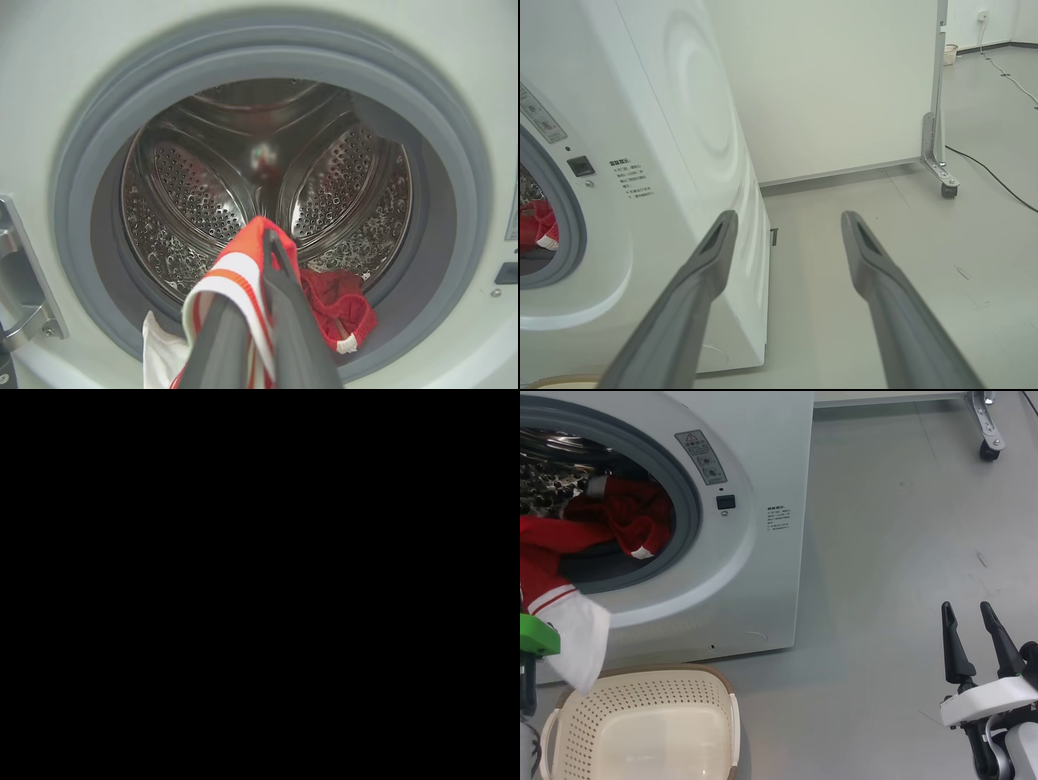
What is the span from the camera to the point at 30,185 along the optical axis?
0.176m

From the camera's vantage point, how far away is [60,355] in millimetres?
241

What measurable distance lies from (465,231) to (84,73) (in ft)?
0.892

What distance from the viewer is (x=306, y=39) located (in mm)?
148

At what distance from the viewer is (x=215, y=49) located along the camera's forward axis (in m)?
0.150

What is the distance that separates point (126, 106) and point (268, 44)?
9.0 cm

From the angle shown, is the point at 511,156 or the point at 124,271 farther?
the point at 124,271

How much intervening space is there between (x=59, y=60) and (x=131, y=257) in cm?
18.8

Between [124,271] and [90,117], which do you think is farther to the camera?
[124,271]

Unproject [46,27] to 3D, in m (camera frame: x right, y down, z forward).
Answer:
(-0.116, -0.091, 0.140)

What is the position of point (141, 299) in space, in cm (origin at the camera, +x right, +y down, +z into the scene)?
(-11.9, 10.7, 26.0)

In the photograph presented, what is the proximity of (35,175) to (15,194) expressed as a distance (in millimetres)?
24

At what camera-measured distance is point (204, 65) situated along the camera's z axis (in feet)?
0.490

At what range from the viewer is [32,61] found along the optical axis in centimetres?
14.7

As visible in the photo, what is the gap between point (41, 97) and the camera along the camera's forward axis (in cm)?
15.5

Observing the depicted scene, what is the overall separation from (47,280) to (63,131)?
0.132 metres

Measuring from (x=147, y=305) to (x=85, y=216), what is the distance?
0.395 feet

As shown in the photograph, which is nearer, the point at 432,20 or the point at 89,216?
the point at 432,20

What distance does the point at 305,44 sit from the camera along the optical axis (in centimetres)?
15.0

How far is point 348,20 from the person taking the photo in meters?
0.144

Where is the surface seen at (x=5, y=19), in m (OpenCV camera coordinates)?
(-0.134, -0.093, 0.131)
